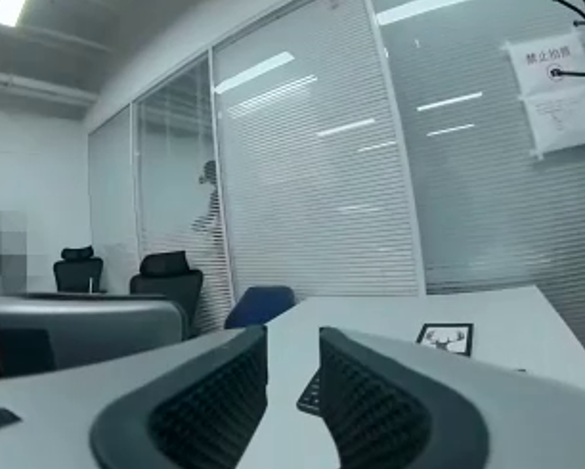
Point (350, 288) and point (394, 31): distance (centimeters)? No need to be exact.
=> 124cm
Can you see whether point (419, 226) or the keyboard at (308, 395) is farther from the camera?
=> point (419, 226)
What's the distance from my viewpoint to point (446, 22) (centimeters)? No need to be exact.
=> 97cm
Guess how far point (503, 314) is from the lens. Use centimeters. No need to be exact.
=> 80cm
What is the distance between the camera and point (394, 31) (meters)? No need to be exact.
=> 1.10m
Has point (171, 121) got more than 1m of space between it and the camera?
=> yes
